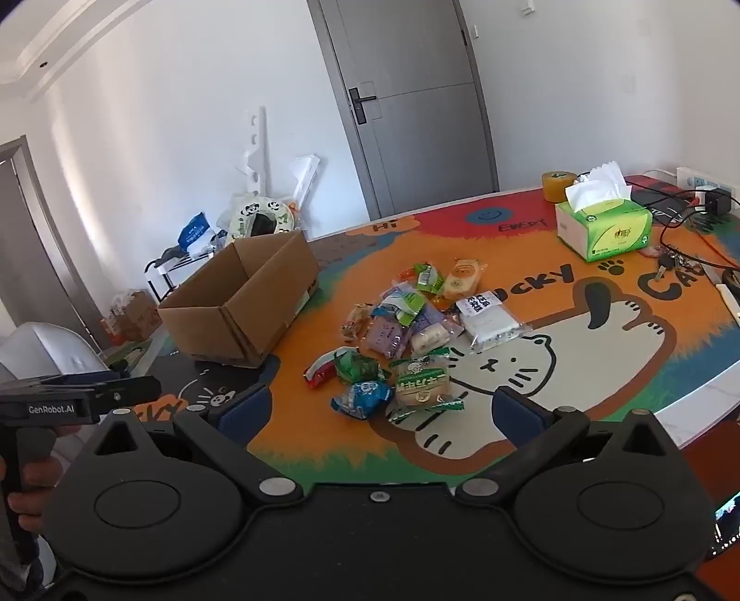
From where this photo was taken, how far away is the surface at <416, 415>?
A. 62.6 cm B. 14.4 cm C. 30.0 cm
C. 30.0 cm
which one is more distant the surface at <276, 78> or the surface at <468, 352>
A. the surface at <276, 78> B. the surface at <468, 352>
A. the surface at <276, 78>
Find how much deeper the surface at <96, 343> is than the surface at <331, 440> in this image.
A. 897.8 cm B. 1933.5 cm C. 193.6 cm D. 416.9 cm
C. 193.6 cm
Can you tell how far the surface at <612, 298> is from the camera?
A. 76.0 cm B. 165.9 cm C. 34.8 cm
C. 34.8 cm
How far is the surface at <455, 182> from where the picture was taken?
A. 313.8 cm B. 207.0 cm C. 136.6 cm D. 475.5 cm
B. 207.0 cm
